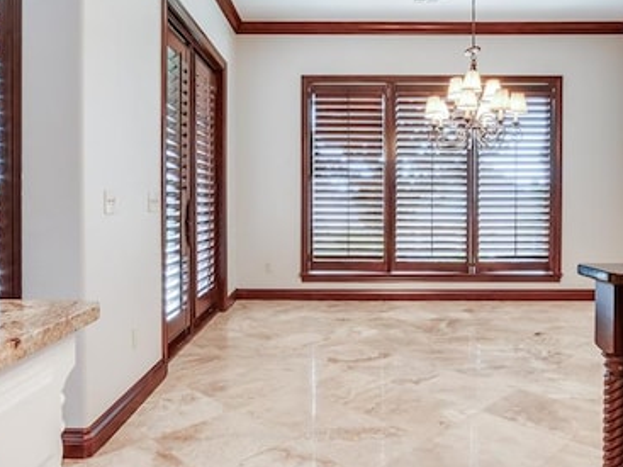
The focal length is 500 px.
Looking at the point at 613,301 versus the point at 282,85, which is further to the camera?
the point at 282,85

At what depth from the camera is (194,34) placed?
3.91 metres

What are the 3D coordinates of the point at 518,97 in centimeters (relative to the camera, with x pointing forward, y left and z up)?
(378, -167, 110)

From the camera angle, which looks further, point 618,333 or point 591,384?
point 591,384

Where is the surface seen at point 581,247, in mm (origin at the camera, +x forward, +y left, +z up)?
(5358, -3069, -151)

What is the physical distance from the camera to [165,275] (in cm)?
341

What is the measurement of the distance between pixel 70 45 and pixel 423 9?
12.2 feet

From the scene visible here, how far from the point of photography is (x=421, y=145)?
17.8ft

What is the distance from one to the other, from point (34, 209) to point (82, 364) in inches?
28.3

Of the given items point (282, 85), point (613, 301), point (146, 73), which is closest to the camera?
point (613, 301)

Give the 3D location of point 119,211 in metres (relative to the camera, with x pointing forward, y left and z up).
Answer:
(2.66, 0.97, 0.12)

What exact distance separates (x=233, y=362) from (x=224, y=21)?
332 cm

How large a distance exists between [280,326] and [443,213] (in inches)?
88.2

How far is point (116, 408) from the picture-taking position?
8.76 ft

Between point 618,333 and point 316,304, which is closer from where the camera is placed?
point 618,333

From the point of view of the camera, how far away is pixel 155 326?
127 inches

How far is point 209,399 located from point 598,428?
2131mm

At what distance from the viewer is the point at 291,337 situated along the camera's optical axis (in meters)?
4.29

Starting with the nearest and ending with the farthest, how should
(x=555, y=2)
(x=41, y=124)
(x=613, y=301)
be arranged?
(x=613, y=301) → (x=41, y=124) → (x=555, y=2)

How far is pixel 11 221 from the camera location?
2.44 meters

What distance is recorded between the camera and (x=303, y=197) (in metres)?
5.56

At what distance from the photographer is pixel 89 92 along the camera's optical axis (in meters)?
2.31

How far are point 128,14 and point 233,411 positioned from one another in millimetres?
2227
